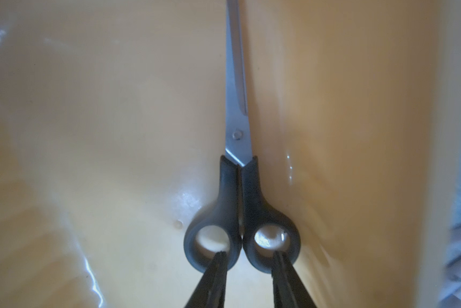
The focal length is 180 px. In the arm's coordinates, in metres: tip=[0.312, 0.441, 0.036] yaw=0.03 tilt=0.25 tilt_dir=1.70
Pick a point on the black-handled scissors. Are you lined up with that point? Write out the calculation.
Black-handled scissors: at (238, 163)
Going straight down, the gripper lands at: (253, 242)
Error right in the image: about -0.009 m
Error up in the image: about 0.043 m
Image right, in the arm's axes = (cos(yaw), sin(yaw)) = (cos(0.03), sin(0.03)) = (1.000, 0.030)
Image up, in the arm's axes = (-sin(yaw), cos(yaw)) = (-0.030, 1.000)
Move = error right * image right + error up * image up = -0.009 * (1.000, 0.030) + 0.043 * (-0.030, 1.000) = (-0.010, 0.043) m
Goal = tip + move = (0.312, 0.441) + (-0.010, 0.043) = (0.302, 0.484) m
Distance to move = sqrt((-0.010)^2 + 0.043^2) = 0.044 m
Lined up (within 0.02 m)? 0.044 >= 0.02, so no
